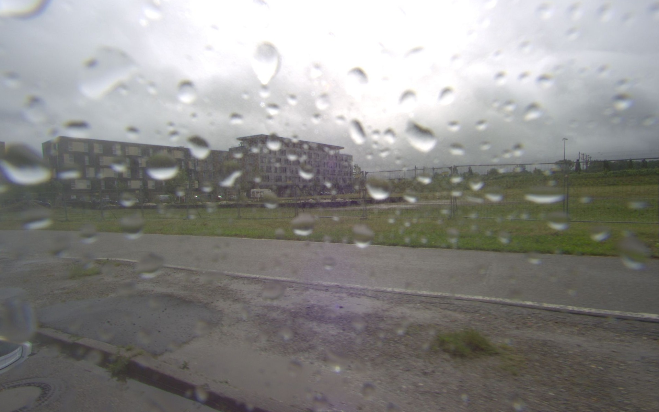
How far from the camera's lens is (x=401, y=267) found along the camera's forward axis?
593cm

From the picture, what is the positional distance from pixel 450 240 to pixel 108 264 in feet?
25.4

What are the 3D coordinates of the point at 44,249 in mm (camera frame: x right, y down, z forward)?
(-8139, 1004, 9593)

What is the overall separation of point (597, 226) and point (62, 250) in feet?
49.3

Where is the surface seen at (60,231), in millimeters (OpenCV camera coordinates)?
(-11013, 742, 13771)

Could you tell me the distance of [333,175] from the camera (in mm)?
14666

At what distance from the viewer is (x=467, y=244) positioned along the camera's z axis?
24.0 ft

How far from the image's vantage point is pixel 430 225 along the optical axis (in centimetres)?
1089

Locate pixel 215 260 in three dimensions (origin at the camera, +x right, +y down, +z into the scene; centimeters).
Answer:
(-242, 98, 714)

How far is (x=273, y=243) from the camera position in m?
8.80

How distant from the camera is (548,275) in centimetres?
499

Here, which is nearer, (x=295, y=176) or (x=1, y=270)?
(x=1, y=270)

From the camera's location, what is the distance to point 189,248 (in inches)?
338

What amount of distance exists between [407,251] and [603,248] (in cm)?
362

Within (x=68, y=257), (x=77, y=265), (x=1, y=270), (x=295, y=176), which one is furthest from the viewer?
(x=295, y=176)

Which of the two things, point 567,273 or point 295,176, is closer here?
point 567,273

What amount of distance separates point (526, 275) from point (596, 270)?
120cm

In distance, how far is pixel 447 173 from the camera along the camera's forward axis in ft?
41.5

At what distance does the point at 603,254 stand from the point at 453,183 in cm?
700

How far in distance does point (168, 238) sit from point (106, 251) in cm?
184

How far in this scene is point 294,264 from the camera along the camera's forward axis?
6570 mm

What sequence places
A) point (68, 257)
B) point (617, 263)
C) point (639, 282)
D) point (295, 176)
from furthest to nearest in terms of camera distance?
point (295, 176) → point (68, 257) → point (617, 263) → point (639, 282)

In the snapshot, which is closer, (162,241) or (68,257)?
(68,257)
